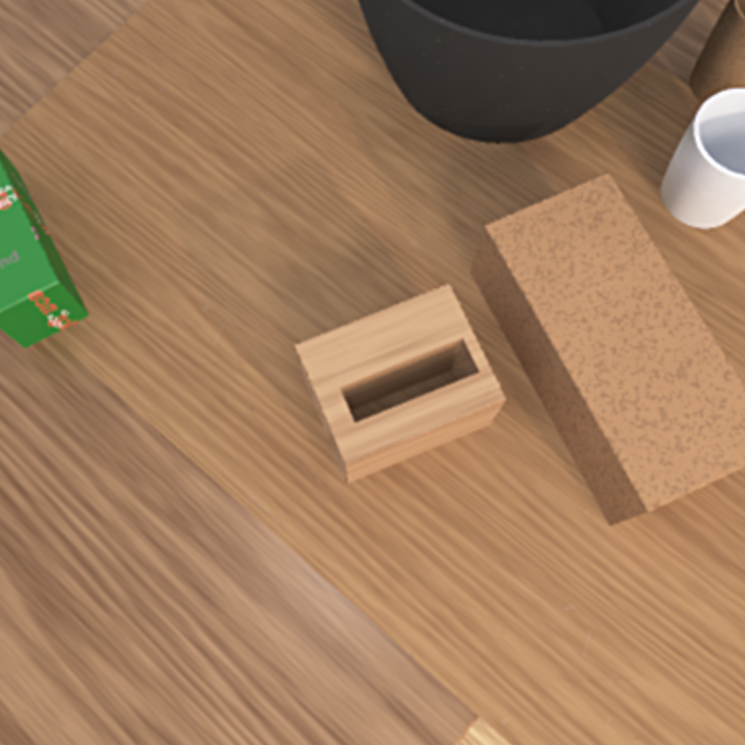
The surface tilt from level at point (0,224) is 0°.
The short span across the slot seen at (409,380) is 0.9 inches.
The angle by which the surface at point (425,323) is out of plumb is 90°.
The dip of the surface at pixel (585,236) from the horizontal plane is 0°.
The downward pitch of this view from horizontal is 72°.
